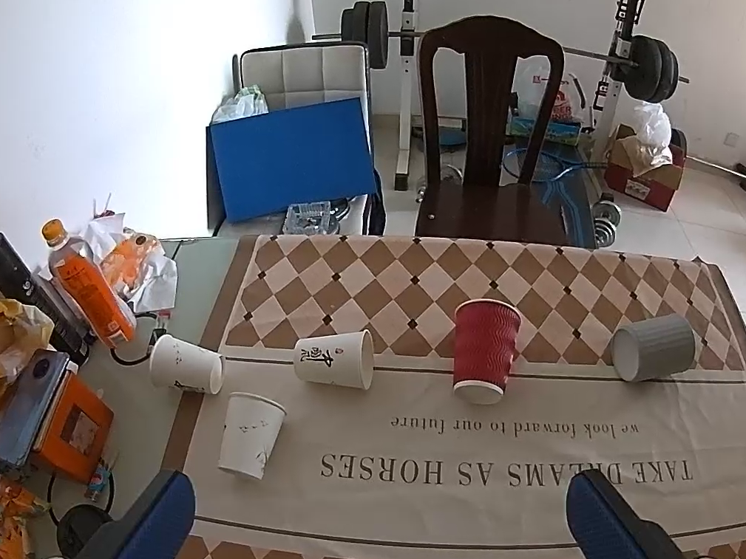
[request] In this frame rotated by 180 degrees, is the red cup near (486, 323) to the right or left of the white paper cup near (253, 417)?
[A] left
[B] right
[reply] [A] left
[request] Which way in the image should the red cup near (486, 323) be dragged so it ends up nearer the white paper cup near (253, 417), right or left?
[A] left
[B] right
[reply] [A] left
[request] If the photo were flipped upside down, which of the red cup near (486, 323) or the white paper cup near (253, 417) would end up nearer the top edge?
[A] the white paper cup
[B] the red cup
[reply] [A] the white paper cup
